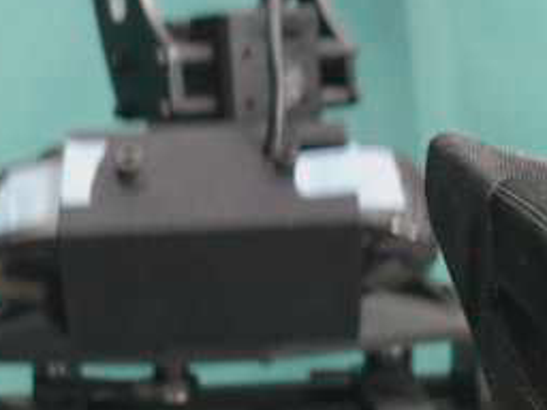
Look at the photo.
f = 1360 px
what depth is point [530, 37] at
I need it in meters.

approximately 0.591 meters

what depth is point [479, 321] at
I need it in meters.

approximately 0.149 meters

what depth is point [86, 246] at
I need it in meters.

approximately 0.234 meters

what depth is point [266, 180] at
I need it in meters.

approximately 0.242 meters

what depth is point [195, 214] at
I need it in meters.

approximately 0.235 meters

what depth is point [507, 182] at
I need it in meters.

approximately 0.137 meters

